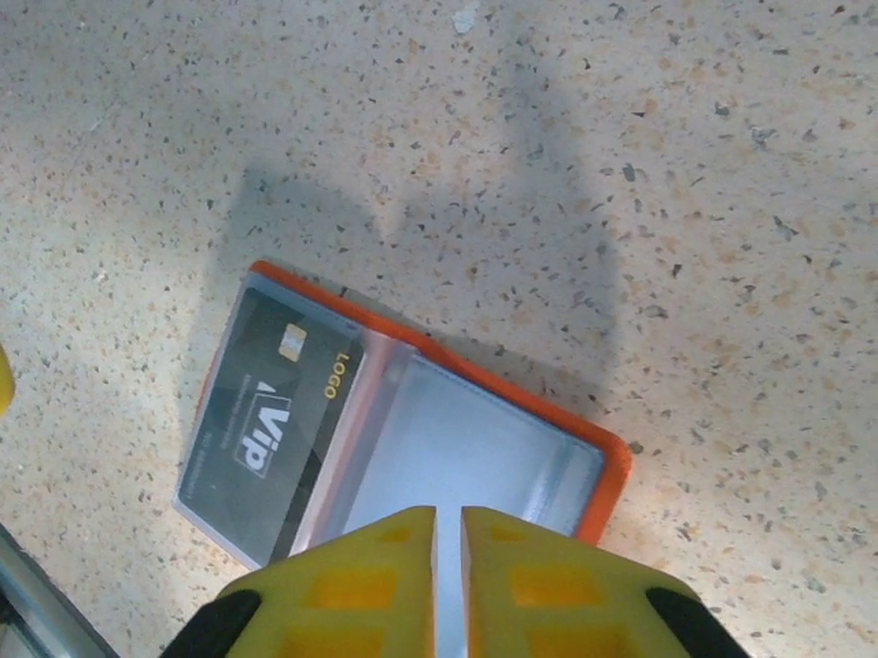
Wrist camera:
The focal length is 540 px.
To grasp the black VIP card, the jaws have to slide left.
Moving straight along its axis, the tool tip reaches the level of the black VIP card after 8.5 centimetres.
